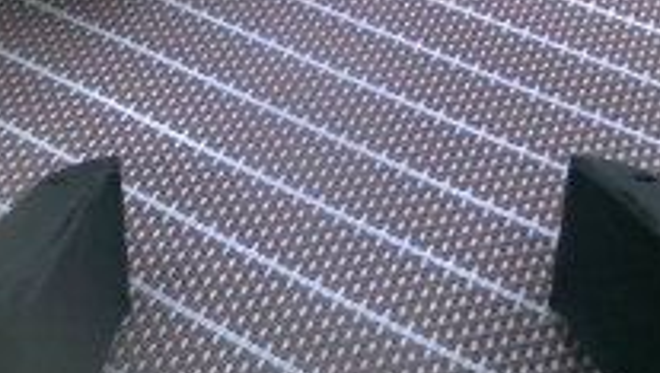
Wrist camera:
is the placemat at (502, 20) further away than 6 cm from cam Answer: yes
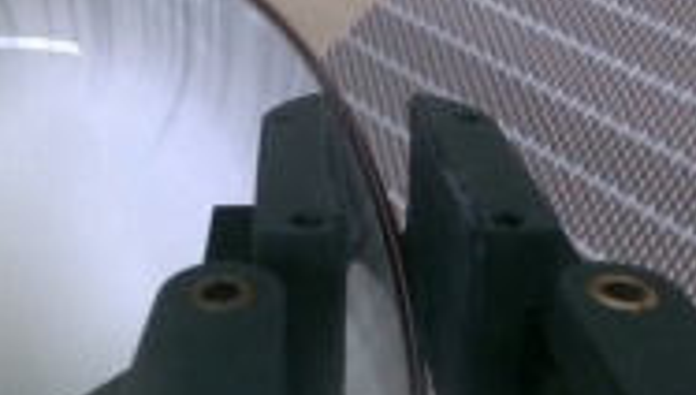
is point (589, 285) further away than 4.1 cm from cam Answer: yes
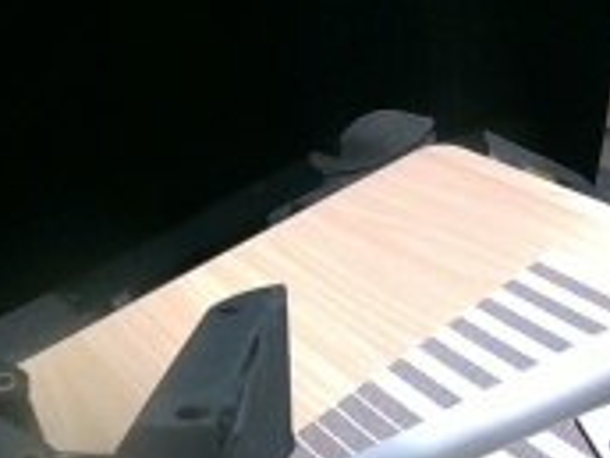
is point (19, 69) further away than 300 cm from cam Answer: no
